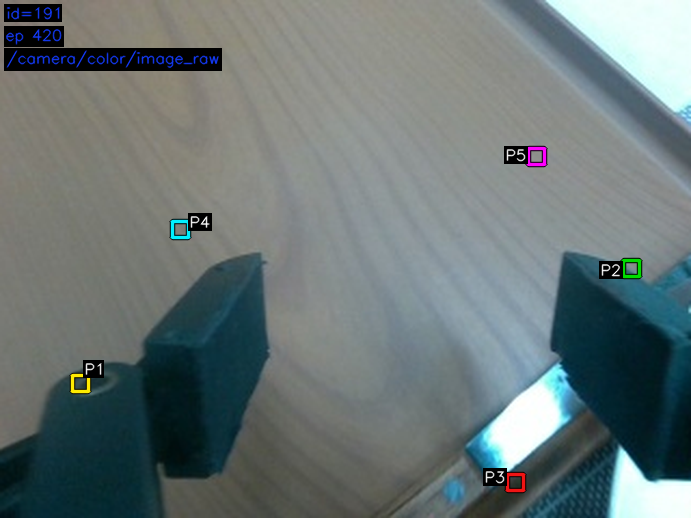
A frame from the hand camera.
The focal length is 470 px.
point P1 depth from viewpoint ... 0.067 meters.
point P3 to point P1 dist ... 0.125 meters.
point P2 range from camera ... 0.158 meters.
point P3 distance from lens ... 0.139 meters.
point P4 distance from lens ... 0.174 meters.
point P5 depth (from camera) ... 0.173 meters.
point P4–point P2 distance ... 0.161 meters.
